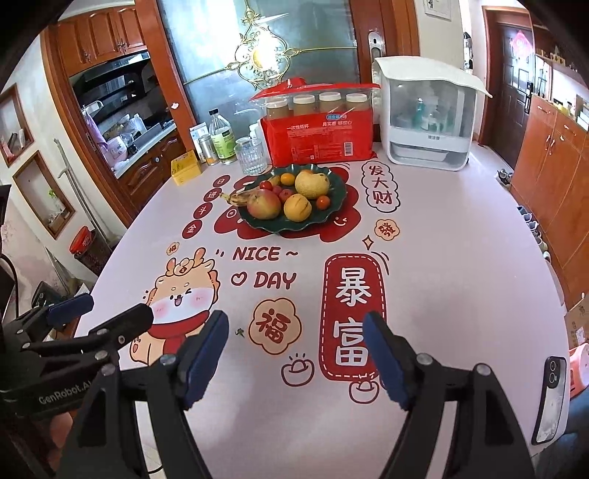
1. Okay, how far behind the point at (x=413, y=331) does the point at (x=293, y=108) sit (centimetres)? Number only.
20.1
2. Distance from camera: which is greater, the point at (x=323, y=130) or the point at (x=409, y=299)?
point at (x=323, y=130)
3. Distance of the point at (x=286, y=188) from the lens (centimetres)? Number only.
52.2
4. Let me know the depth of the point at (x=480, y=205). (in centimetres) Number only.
39.7
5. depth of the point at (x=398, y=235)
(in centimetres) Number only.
38.6
